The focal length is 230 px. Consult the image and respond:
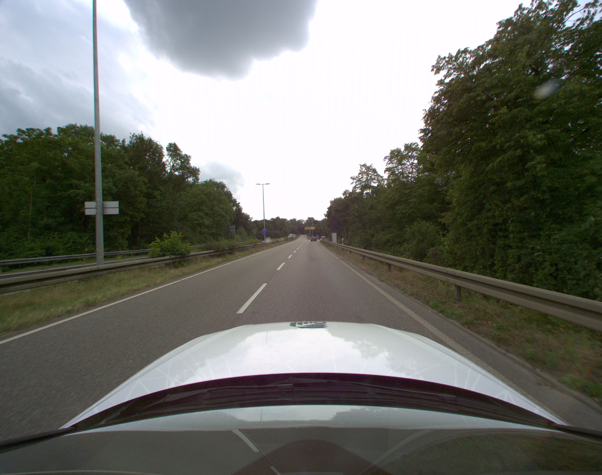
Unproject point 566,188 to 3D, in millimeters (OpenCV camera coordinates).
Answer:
(7350, -1323, 6345)

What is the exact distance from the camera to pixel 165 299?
5570 millimetres

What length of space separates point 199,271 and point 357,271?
7082 mm

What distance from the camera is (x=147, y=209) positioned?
2918 cm

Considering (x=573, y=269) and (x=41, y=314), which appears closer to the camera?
(x=41, y=314)

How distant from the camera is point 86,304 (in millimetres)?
5073

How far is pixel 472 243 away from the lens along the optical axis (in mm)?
8971

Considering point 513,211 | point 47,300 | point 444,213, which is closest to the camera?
point 47,300

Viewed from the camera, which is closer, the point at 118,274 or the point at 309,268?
the point at 118,274

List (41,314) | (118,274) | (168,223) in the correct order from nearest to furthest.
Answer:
1. (41,314)
2. (118,274)
3. (168,223)

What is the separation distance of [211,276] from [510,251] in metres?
10.4

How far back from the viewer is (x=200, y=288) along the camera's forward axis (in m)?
6.82

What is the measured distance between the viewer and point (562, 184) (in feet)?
21.0

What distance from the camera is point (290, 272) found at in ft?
30.8

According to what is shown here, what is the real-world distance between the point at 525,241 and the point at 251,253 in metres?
18.3

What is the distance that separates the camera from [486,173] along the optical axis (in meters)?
8.09

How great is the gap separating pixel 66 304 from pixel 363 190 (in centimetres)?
4011

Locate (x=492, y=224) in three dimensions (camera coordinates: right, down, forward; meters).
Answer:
(6.65, -0.42, 8.00)

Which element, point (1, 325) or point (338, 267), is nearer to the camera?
point (1, 325)

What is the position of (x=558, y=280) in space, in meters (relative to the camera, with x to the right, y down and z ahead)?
(6.67, 1.14, 5.92)

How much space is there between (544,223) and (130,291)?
12.3m

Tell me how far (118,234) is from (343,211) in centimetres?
3106

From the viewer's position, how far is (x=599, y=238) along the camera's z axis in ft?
18.4
